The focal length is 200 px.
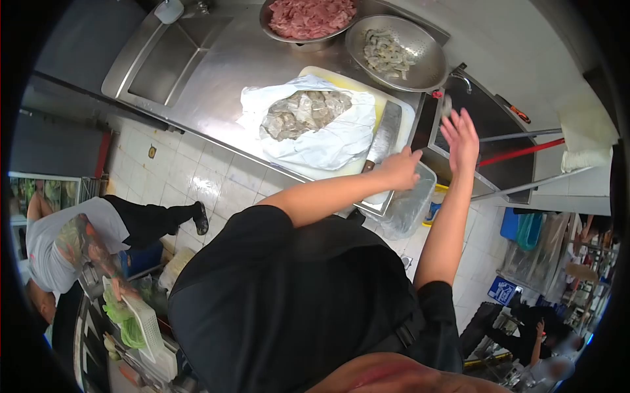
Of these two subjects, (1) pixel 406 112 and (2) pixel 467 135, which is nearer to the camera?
(2) pixel 467 135

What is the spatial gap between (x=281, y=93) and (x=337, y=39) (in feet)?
1.111

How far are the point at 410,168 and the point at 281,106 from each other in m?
0.388

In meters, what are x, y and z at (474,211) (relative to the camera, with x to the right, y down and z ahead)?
(1.419, 0.202, 1.422)

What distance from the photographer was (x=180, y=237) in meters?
1.445

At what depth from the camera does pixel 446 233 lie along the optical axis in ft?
1.126

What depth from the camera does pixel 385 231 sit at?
935 millimetres

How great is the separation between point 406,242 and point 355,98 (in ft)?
4.032

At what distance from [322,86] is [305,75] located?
0.077 meters

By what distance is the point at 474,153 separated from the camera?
0.322m

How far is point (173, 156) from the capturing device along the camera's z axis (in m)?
1.470

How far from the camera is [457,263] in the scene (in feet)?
1.089

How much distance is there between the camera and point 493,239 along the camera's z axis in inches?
53.98

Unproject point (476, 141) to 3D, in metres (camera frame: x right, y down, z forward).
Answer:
(0.336, -0.102, 0.323)

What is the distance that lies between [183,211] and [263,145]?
42.37 inches

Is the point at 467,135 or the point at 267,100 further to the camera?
the point at 267,100

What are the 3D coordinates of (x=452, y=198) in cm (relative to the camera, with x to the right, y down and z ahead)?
(28.3, 1.8, 35.7)

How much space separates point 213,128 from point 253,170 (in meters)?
0.856

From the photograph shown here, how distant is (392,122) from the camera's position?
554 mm

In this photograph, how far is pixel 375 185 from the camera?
1.339 feet
